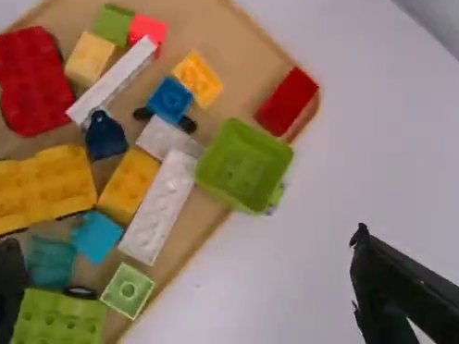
Input: Fingertips to the green tub-like block at (241, 166), what's the distance, in meters?
Output: 0.227 m
Input: How far is the red block at (288, 101) displaced sideways from the gripper fingers, in meters?
Output: right: 0.096 m
Input: Where does the smaller yellow block at (129, 182) sit laterally compared with the fingertips, in meters?
Output: left: 0.050 m
Input: Along the line the hand is pointing, how far ahead of the fingertips does the yellow wheeled block at (35, 191) lie, in meters?
Output: 0.166 m
